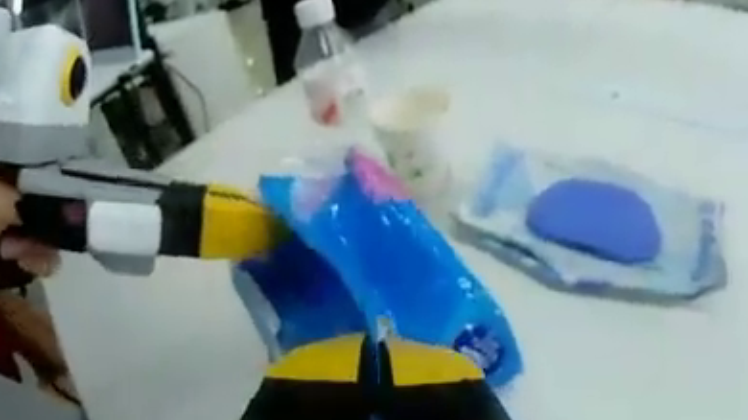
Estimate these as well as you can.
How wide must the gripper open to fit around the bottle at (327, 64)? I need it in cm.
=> 5.1
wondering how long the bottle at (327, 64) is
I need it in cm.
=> 12.0
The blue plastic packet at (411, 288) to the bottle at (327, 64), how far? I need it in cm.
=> 24.4
